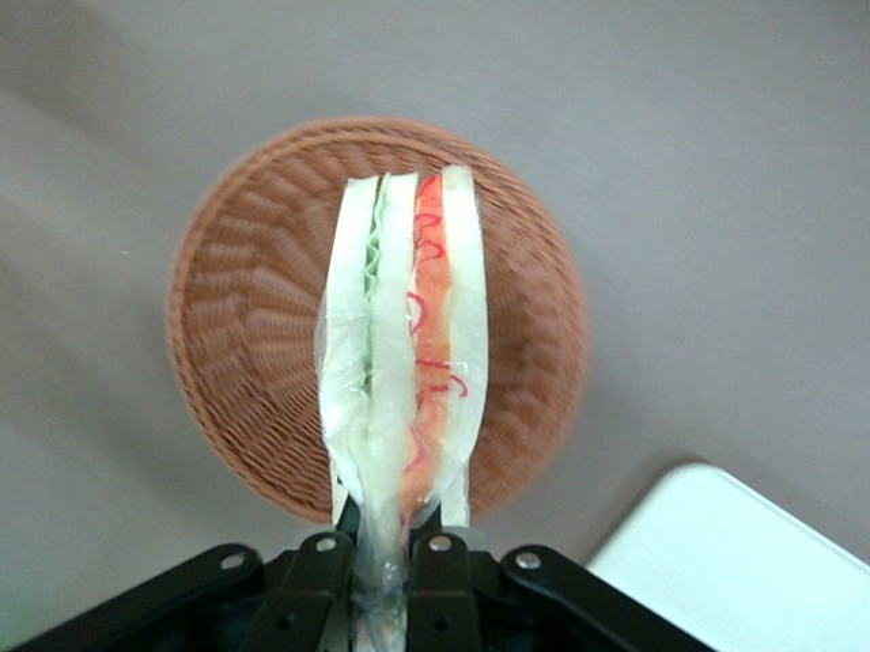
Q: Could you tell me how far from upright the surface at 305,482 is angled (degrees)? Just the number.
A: 37
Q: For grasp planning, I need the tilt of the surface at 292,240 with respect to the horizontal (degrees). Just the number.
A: 6
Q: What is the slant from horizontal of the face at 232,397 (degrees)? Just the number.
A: 58
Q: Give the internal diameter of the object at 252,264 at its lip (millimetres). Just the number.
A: 269
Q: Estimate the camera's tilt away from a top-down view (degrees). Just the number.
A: 13
